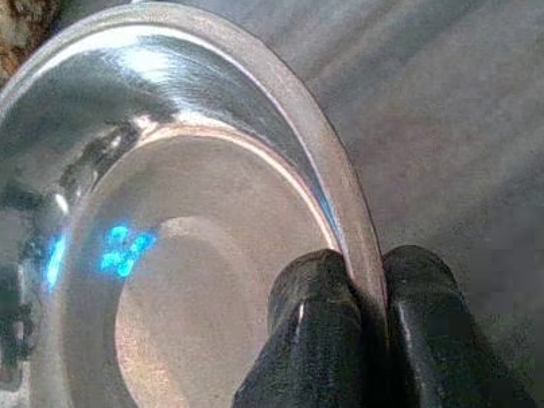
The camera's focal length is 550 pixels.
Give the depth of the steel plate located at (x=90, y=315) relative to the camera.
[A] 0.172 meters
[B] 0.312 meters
A
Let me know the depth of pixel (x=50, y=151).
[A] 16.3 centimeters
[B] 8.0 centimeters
A
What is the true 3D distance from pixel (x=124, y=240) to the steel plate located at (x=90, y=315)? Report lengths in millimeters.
26 millimeters
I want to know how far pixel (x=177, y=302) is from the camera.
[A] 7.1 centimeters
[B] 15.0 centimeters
B
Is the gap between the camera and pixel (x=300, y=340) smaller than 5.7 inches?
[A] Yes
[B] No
A
